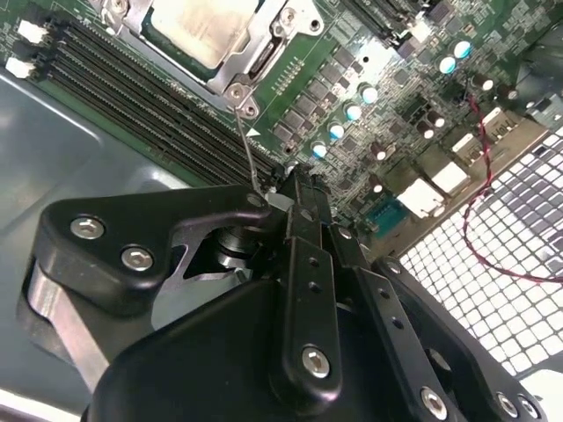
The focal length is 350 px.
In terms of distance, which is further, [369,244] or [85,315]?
[369,244]

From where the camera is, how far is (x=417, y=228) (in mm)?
206

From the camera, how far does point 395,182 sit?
0.675ft

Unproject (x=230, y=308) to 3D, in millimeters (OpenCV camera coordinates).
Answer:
(-10, 21, 74)

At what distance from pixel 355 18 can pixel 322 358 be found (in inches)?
6.61

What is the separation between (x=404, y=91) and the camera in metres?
0.192

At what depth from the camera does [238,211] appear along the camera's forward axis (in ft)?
0.334

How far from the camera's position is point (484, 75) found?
183mm

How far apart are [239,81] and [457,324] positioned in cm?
15.2

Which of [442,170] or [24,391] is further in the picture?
[442,170]

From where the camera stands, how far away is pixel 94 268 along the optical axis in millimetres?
64

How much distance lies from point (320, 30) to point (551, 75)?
0.118 m

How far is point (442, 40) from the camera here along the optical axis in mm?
178

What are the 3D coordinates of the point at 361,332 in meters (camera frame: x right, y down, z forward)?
(0.020, 0.030, 0.084)

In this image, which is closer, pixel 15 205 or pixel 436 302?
pixel 436 302

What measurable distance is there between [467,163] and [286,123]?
10.5 cm

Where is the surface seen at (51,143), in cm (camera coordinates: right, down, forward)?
(-11.6, -3.3, 17.5)

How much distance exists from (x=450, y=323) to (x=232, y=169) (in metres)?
0.153

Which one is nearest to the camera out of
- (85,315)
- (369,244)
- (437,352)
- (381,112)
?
(85,315)

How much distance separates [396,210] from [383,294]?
13.9 centimetres

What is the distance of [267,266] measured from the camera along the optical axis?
0.107 m

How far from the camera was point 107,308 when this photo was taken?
67 mm

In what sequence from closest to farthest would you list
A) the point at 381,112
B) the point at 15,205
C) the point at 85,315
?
1. the point at 85,315
2. the point at 15,205
3. the point at 381,112
